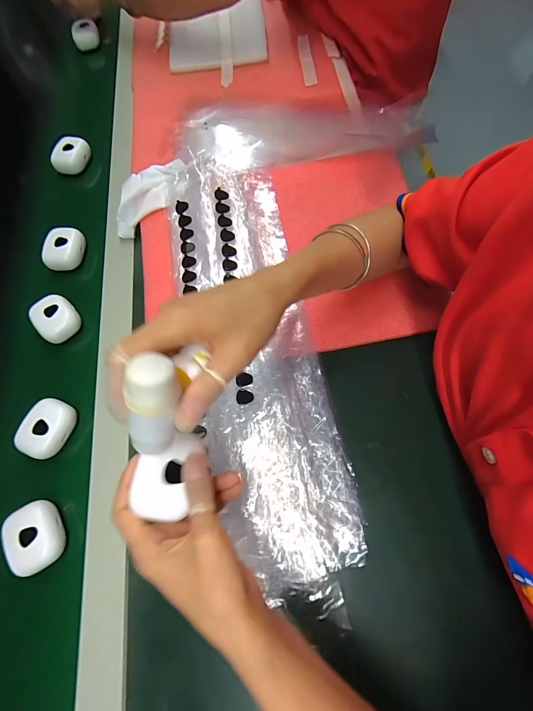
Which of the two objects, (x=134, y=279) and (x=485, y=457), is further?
(x=134, y=279)

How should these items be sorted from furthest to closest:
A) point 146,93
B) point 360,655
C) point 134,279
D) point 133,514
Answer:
point 146,93 > point 134,279 > point 360,655 > point 133,514

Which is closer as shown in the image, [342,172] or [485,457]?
[485,457]

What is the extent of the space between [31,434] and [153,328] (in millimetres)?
251

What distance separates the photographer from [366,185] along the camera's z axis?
418 mm

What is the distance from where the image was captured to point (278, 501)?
0.30 meters

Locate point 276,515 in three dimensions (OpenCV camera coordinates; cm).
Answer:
(0.9, 14.8, 29.6)

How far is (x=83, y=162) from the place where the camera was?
47.5 centimetres

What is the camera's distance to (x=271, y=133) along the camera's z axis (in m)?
0.47

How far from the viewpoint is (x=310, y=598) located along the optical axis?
0.911 ft

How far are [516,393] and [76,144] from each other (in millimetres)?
615

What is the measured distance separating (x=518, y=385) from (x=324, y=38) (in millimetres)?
619

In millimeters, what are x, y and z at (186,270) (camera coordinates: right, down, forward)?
(-95, -100, 377)

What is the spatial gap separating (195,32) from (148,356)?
0.63m

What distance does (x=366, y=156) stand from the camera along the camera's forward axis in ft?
1.39

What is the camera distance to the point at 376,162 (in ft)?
1.39

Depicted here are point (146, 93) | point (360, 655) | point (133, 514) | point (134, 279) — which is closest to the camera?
point (133, 514)

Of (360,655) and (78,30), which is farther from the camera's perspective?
(78,30)

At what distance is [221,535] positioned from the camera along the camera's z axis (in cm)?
19.4

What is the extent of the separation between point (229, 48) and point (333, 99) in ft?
0.60

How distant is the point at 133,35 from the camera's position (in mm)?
538

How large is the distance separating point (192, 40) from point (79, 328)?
516 millimetres

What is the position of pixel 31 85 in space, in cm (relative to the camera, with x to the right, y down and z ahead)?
(-78.1, -89.5, 106.2)
